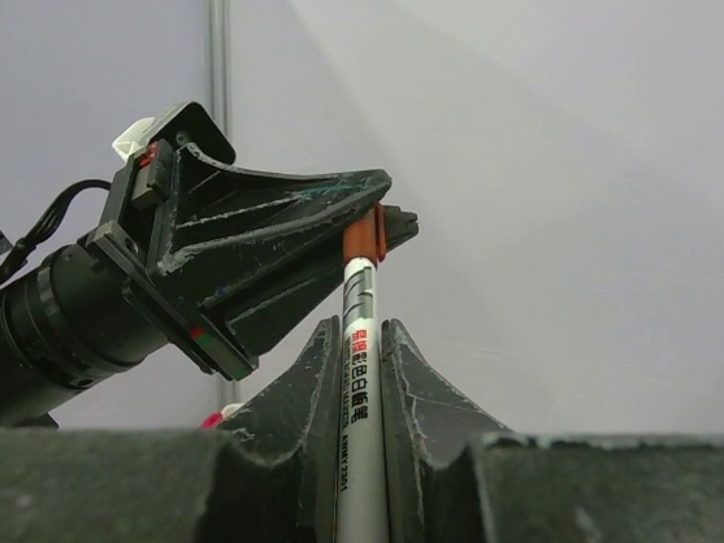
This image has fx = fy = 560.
> Is pixel (666, 96) less than 90 cm away from where the picture was taken?
1. No
2. Yes
2
> If I'm looking through this camera, how far away is pixel (595, 148)?
1. 297.5 cm
2. 110.8 cm
3. 181.6 cm
4. 67.6 cm
4
> camera to pixel (585, 429) longer than camera to pixel (490, 531)?
1. No
2. Yes
2
